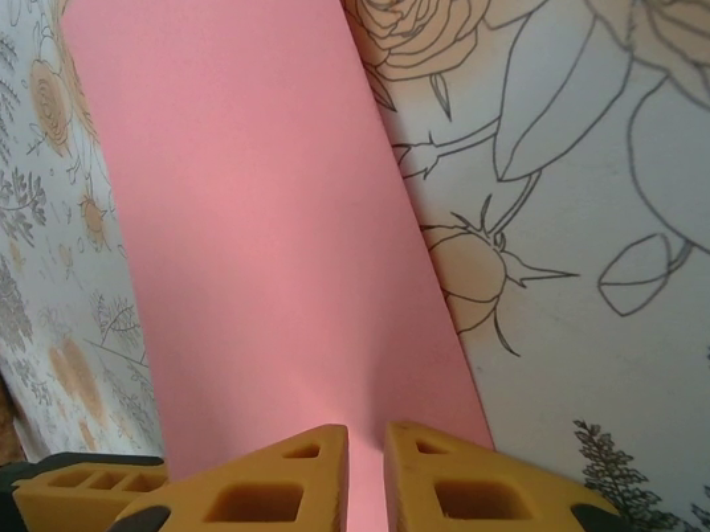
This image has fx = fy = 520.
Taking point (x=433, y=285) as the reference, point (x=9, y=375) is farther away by 373 millimeters.
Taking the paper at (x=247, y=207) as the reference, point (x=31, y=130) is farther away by 91 millimeters.
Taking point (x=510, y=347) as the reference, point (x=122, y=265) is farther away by 96 millimeters.
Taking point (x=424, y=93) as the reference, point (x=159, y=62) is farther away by 39 millimeters.
